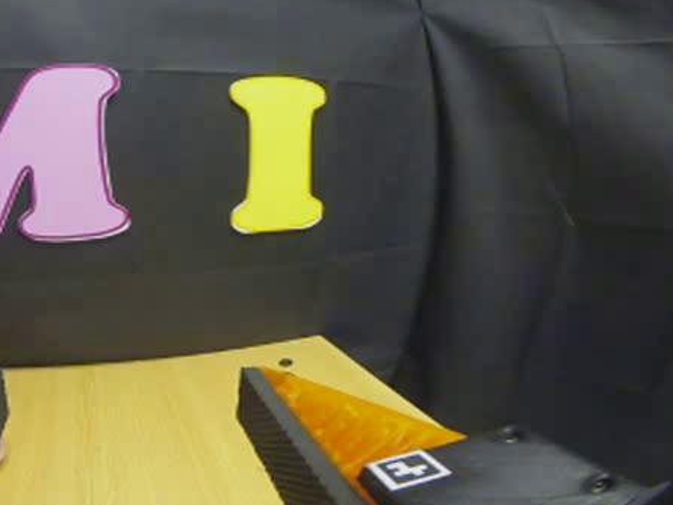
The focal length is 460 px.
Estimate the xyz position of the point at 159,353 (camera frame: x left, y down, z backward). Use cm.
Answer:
(27.6, 18.8, -68.7)

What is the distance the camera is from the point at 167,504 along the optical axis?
16.47 inches

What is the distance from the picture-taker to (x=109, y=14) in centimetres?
47.4

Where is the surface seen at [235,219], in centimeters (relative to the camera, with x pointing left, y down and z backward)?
(15.4, -5.5, -67.7)

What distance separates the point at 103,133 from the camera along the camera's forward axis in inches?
20.37

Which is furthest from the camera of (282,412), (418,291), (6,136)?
(418,291)

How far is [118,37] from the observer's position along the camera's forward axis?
0.491 m

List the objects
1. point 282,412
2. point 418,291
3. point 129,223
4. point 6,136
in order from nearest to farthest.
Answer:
point 282,412
point 6,136
point 129,223
point 418,291

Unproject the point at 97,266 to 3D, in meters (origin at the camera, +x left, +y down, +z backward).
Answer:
(0.329, 0.025, -0.573)

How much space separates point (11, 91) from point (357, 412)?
1.882ft

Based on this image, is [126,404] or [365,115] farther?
[365,115]

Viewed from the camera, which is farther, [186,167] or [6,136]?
[186,167]

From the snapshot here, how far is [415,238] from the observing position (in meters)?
0.937

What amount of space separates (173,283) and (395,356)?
0.599 m

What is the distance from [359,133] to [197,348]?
492 millimetres

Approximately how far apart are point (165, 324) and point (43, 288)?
0.205 m

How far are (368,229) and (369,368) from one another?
1.208ft

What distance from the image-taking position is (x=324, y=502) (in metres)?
0.085

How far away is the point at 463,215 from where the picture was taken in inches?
35.40

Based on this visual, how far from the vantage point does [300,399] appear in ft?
0.428

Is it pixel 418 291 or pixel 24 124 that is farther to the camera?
pixel 418 291

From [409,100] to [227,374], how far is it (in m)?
0.641

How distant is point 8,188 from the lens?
45.9 cm
